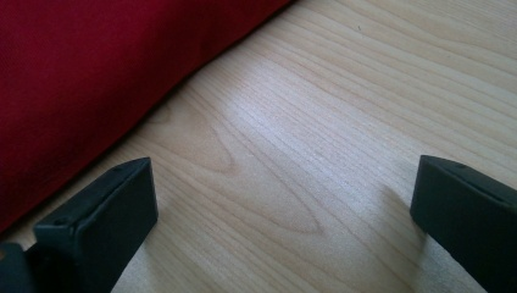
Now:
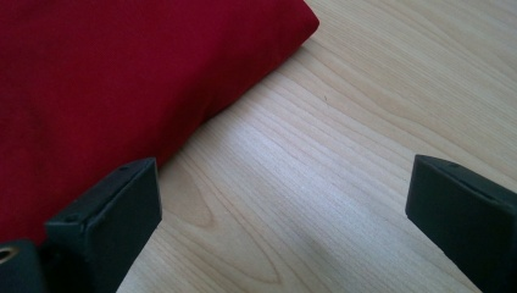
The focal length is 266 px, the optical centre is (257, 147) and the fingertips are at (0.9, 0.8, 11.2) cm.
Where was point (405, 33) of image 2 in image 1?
out of view
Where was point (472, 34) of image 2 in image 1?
out of view
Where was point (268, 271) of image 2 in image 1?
[306, 219]
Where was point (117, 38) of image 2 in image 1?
out of view
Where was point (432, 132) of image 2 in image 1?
[499, 55]
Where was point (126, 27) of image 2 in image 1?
out of view
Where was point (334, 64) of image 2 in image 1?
out of view
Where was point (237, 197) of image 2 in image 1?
[262, 137]
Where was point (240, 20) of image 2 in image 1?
out of view
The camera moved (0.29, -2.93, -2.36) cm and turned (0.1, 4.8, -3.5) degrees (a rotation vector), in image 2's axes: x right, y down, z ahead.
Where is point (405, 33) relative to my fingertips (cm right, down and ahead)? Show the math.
In image 1: out of view, so can't triangulate
Estimated depth: about 20.8 cm
Right of the camera: about 11.7 cm
Down from the camera: about -9.0 cm
Offset = (right, down, depth) - fingertips = (11.7, -9.0, 20.8) - (0.9, 0.8, 11.2) = (10.8, -9.8, 9.6) cm
Would the fingertips close on that exact spot? no
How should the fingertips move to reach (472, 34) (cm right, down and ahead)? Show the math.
In image 1: out of view, so can't triangulate
Estimated depth: about 21.6 cm
Right of the camera: about 17.7 cm
Down from the camera: about -9.2 cm
Offset = (right, down, depth) - fingertips = (17.7, -9.2, 21.6) - (0.9, 0.8, 11.2) = (16.8, -10.0, 10.4) cm
Would the fingertips close on that exact spot? no
